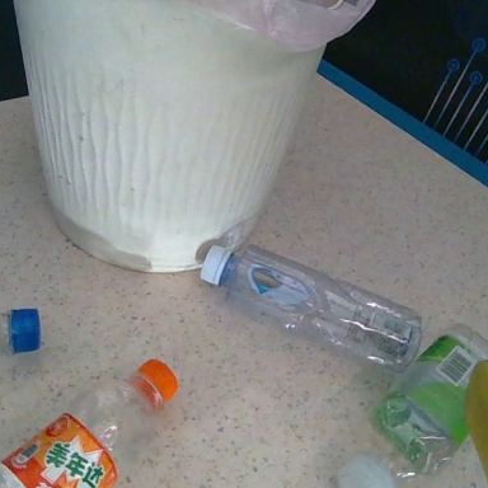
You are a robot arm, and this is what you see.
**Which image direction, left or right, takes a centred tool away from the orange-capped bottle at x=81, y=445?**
right

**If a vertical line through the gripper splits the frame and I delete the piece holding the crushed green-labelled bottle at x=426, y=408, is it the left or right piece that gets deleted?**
right

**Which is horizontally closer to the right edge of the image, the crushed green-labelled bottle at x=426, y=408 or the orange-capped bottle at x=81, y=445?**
the crushed green-labelled bottle

